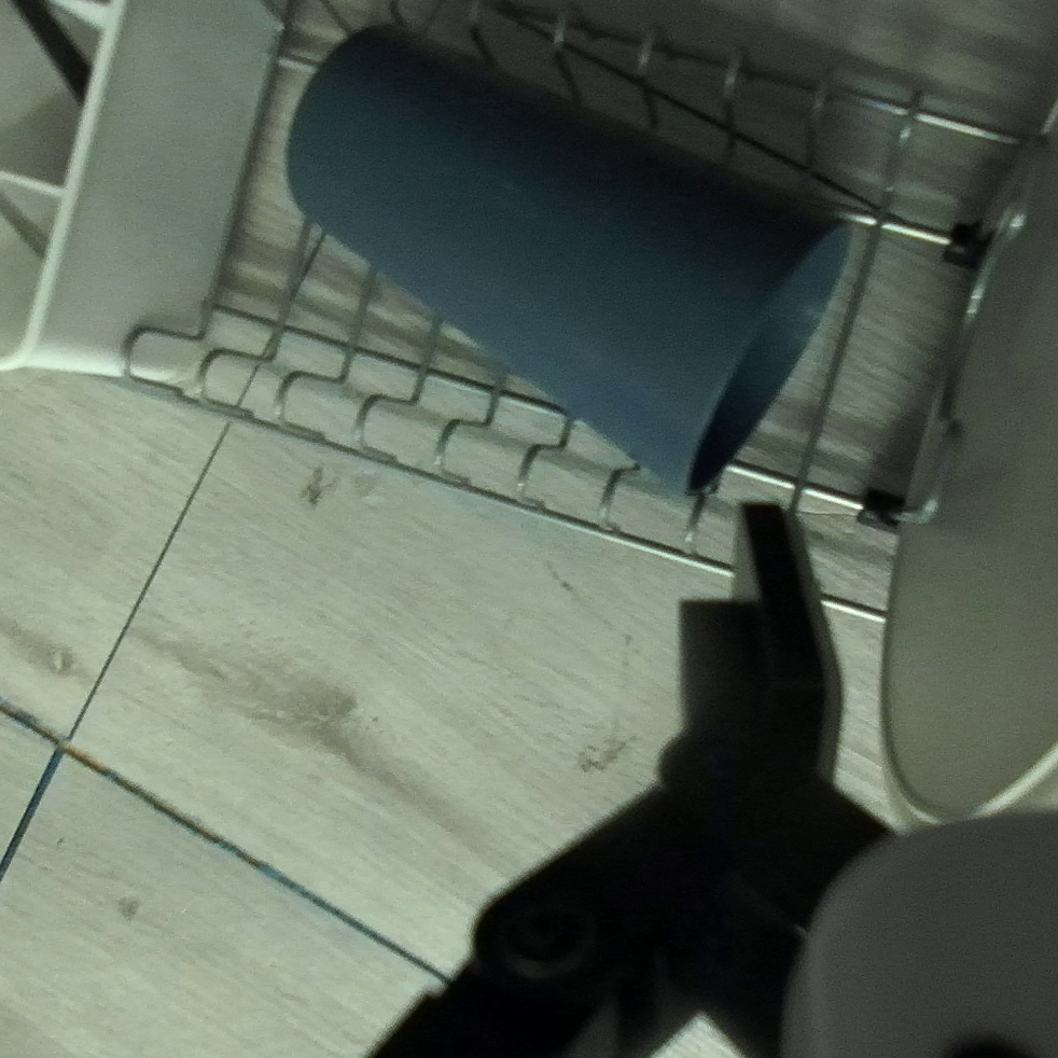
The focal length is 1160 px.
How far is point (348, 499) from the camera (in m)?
0.414
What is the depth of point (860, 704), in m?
0.393
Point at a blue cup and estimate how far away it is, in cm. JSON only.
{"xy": [632, 275], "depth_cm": 29.5}
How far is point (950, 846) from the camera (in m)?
0.081
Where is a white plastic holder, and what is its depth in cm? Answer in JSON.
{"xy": [122, 166], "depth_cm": 32.7}
